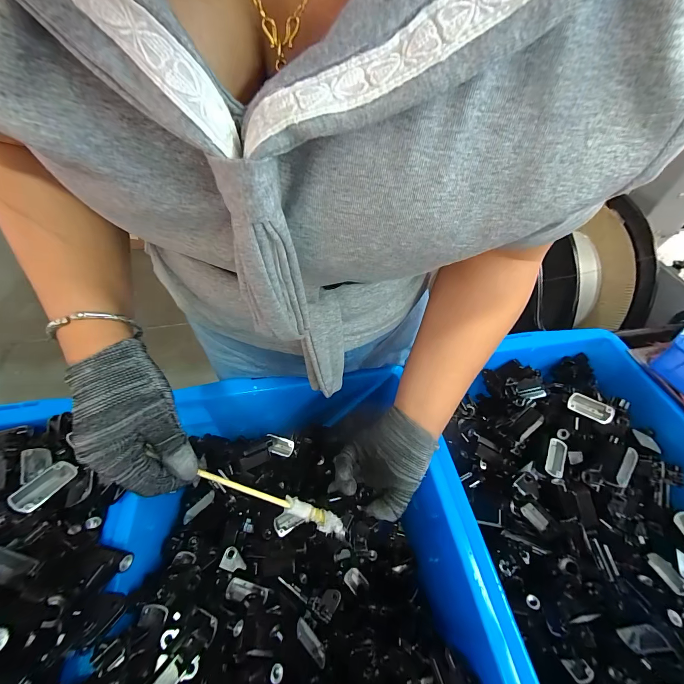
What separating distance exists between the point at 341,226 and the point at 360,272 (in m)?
0.03

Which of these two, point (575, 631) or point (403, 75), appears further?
point (575, 631)

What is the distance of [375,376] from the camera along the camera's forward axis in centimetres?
47.1

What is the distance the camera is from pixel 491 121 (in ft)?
0.39

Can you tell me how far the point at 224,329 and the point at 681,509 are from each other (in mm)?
669

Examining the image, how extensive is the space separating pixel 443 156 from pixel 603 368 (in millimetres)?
604

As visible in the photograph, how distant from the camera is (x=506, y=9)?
3.60 inches

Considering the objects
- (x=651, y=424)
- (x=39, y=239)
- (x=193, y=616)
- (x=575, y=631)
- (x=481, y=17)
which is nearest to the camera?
(x=481, y=17)

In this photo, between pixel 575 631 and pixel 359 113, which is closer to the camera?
pixel 359 113

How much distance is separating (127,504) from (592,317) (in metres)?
0.93

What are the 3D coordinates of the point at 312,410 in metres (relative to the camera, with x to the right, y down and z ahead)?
(-0.049, 0.113, 0.511)

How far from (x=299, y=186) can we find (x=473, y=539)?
1.301 ft

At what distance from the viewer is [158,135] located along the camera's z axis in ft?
0.41

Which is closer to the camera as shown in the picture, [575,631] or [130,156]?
[130,156]

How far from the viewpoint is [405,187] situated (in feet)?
0.42

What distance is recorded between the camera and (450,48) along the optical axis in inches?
3.75

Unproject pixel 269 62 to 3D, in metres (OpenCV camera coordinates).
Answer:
(-0.033, -0.127, 0.140)

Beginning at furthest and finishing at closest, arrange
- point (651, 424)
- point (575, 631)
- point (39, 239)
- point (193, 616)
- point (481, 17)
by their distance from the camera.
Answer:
point (651, 424) > point (575, 631) > point (193, 616) > point (39, 239) > point (481, 17)

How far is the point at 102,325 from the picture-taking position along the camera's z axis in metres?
0.25

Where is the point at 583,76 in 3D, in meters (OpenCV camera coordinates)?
(0.087, -0.095, 0.110)

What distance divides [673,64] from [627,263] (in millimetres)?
715

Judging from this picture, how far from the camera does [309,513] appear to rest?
0.30 m

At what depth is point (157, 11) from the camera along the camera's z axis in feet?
0.30
